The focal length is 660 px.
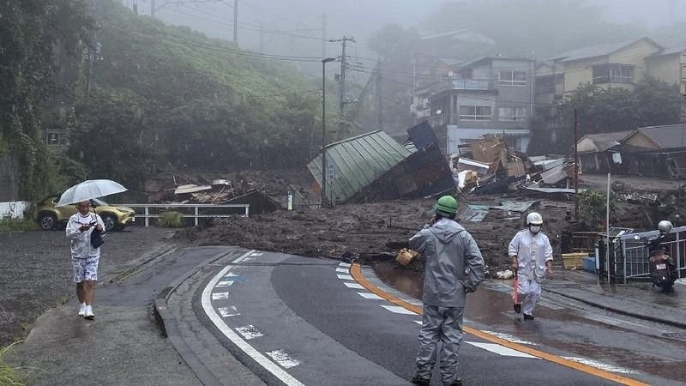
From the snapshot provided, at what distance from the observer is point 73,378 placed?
19.3ft

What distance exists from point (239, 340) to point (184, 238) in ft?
51.1

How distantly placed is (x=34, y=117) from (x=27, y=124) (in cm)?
47

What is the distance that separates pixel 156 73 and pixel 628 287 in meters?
52.8

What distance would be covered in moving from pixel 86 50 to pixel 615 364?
50684 mm

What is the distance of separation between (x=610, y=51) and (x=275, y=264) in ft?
165

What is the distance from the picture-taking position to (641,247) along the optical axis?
13.2 m

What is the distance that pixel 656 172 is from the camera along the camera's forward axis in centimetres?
4431

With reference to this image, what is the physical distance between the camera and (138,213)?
31.9m

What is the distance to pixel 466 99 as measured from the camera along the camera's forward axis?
59.3m

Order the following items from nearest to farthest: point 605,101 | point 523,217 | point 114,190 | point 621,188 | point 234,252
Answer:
point 114,190
point 234,252
point 523,217
point 621,188
point 605,101

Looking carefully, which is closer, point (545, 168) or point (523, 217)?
point (523, 217)

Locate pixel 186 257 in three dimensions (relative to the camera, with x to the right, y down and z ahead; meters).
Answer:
(-3.97, 1.64, 16.62)

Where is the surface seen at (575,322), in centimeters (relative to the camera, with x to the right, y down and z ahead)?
(339, 188, 955)

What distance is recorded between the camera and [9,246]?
18250 mm

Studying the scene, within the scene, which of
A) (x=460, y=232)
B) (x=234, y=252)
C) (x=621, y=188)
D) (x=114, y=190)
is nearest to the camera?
(x=460, y=232)

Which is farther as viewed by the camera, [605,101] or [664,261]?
[605,101]

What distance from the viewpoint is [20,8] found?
78.7 ft

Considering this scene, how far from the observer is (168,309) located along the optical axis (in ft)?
30.4

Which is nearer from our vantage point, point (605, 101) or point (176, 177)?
point (176, 177)

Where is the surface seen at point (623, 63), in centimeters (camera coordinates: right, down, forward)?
(2476, -1138, 5778)

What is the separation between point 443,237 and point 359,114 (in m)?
68.0

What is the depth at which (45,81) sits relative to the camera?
91.2ft
